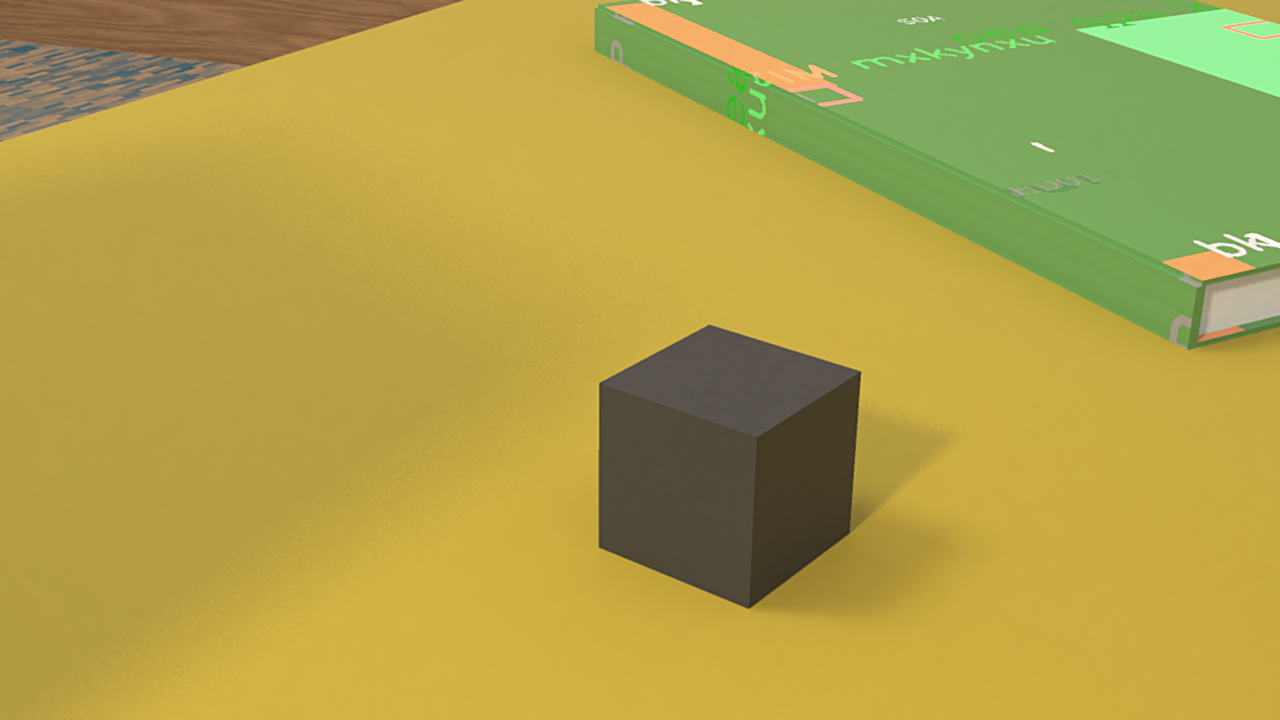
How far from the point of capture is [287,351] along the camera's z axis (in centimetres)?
28.0

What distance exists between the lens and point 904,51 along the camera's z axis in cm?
40.6

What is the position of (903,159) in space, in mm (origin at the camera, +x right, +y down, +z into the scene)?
(51, -38, 342)

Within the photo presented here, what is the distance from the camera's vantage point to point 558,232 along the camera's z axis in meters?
0.330

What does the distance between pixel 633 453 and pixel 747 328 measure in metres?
0.077

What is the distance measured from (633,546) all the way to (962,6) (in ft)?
0.865

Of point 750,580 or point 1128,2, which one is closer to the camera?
point 750,580

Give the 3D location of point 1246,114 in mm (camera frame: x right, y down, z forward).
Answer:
(124, -50, 364)

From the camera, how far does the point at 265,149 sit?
372 millimetres

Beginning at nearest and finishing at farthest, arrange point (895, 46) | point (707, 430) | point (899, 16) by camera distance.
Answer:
1. point (707, 430)
2. point (895, 46)
3. point (899, 16)

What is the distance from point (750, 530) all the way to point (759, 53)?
213 mm

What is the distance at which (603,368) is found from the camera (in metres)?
0.275

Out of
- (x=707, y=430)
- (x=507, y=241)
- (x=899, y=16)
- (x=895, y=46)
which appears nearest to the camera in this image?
(x=707, y=430)

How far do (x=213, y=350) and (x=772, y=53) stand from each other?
170mm

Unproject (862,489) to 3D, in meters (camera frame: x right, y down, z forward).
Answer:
(0.030, 0.018, 0.241)

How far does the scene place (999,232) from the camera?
1.052 ft

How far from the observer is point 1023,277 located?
0.312 m

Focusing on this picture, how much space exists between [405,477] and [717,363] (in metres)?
0.049

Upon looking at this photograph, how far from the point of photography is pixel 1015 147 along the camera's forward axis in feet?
1.120

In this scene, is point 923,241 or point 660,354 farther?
point 923,241

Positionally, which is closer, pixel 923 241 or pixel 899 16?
pixel 923 241

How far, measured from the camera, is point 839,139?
0.360 m

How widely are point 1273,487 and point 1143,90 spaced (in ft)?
0.512
